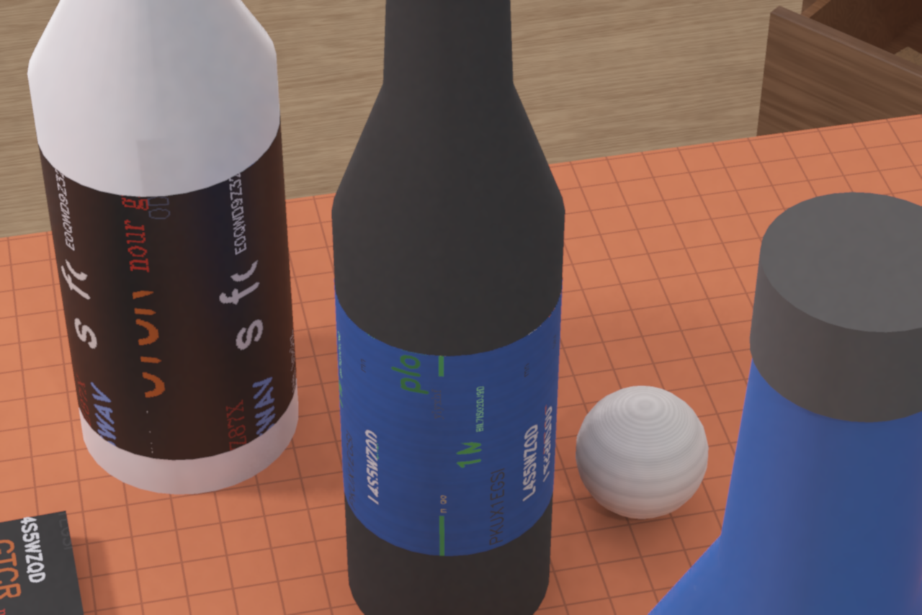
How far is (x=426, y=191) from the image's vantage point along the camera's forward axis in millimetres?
549

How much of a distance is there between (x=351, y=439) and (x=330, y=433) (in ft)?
0.331

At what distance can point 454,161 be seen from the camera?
545 millimetres

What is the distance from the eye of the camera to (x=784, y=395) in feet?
1.045

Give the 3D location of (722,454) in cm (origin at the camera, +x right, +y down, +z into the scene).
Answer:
(8.2, 4.6, 70.8)

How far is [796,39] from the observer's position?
1.705m

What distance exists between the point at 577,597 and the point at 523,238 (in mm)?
147

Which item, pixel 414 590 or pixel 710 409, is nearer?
pixel 414 590

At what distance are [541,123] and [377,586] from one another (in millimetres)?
1468

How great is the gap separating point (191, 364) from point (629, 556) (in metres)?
0.142

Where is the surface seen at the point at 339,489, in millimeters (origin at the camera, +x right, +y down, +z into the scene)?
(-37, 56, 696)

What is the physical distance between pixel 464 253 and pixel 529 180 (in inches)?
0.97

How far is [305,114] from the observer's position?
6.876 feet

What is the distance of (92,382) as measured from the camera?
0.677m

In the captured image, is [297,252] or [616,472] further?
[297,252]

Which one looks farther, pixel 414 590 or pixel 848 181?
pixel 848 181

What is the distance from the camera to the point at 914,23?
1.916 m

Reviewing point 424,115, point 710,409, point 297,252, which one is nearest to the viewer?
point 424,115

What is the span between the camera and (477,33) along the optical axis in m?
0.527

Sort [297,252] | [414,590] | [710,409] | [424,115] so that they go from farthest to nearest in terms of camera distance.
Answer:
[297,252]
[710,409]
[414,590]
[424,115]

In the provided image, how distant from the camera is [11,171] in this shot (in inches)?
79.97

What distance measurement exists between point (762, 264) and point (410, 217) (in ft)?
0.803

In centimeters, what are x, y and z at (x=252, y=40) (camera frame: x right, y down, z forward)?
(-5.7, -7.3, 62.0)
